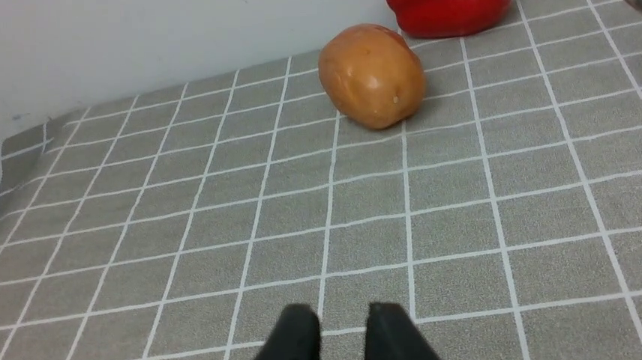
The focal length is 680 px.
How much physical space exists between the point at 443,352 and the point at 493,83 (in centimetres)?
21.7

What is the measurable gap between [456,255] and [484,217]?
30 millimetres

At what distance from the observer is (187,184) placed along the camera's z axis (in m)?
0.46

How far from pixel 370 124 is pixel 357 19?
0.15 m

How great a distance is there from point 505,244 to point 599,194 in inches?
2.24

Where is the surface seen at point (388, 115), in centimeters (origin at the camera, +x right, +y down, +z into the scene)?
(4.2, -4.0, 42.2)

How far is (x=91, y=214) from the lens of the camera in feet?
1.51

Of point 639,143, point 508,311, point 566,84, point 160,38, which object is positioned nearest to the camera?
point 508,311

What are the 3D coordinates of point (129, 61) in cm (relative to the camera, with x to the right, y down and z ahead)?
(-16.4, -10.1, 58.2)

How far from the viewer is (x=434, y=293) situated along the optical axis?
325 mm

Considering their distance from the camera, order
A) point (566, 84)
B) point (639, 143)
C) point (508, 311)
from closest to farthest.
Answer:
point (508, 311) → point (639, 143) → point (566, 84)

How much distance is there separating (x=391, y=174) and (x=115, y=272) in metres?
0.17

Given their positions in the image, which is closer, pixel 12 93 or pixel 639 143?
pixel 639 143

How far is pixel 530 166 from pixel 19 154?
0.42m

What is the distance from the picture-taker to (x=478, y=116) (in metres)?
0.43

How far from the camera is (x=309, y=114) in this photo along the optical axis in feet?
1.60

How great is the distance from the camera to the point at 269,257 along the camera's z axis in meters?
0.38

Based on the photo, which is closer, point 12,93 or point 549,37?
point 549,37

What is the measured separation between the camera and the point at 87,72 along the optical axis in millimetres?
589

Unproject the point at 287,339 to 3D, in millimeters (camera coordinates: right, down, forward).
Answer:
(-5, 24, 99)

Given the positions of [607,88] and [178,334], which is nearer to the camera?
[178,334]

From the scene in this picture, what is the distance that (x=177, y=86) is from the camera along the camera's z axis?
0.58 meters

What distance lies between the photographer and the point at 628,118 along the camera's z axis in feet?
1.26
